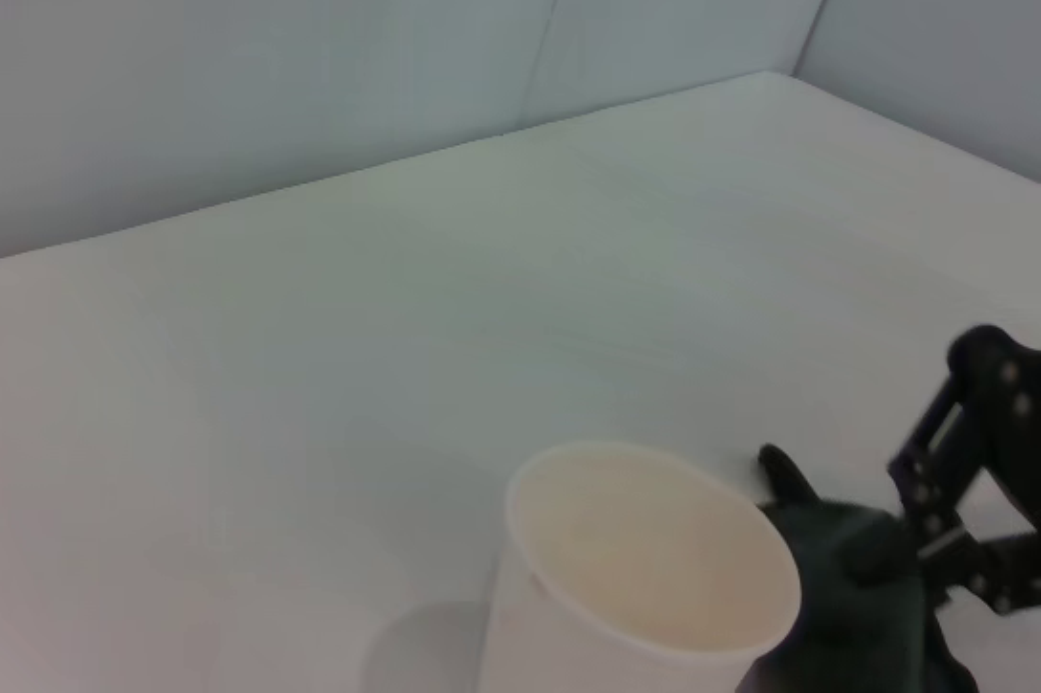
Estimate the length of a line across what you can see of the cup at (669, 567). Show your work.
Real size: about 7.4 cm
Opposite edges: (498, 567), (795, 567)
Size in the image = 795 - 498 = 297 px
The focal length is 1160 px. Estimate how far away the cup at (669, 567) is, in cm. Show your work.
Distance from the camera = focal length * real size / size in the image = 1160 * 7.4 / 297 = 28.9 cm
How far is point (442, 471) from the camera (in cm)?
41.9
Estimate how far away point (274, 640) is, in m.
0.337
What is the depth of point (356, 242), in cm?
55.2
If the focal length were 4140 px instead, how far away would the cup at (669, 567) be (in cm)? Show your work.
Distance from the camera = focal length * real size / size in the image = 4140 * 7.4 / 297 = 103.2 cm
